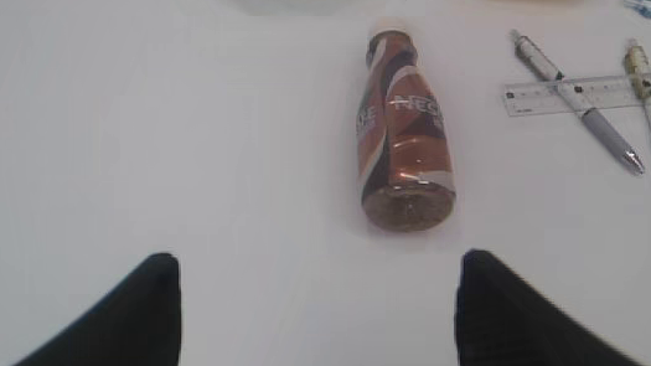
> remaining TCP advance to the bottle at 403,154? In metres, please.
0.23
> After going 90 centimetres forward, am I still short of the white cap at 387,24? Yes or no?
no
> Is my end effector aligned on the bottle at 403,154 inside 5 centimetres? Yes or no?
no
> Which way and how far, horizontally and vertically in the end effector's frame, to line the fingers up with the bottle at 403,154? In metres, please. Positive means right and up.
[0.05, -0.07]
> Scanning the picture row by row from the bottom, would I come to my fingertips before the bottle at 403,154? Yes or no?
yes
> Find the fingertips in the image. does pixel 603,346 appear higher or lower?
lower
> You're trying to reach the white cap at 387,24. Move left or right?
right
